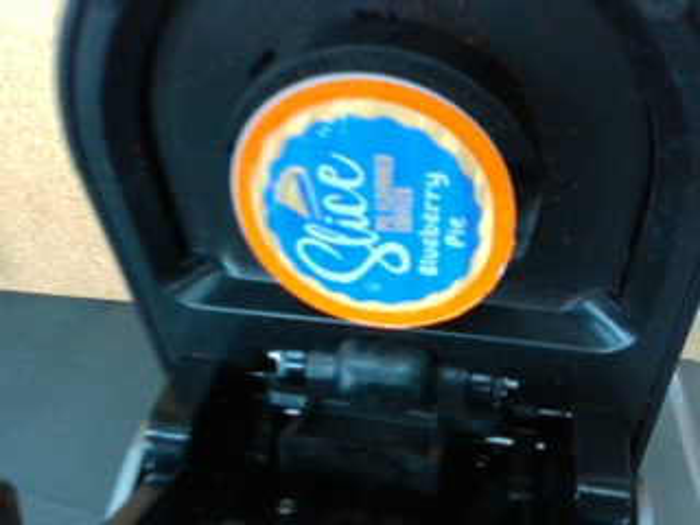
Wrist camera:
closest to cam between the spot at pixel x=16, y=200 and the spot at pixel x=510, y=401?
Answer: The spot at pixel x=510, y=401.
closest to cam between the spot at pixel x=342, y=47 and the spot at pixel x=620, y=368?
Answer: The spot at pixel x=342, y=47.
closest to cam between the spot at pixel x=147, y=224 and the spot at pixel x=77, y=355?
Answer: The spot at pixel x=147, y=224.
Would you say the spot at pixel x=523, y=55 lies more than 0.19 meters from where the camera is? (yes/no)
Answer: No.
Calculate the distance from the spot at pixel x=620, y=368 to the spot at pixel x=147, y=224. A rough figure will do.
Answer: 0.10 meters.
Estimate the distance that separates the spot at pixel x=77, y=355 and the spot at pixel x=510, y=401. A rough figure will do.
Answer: 0.48 meters.
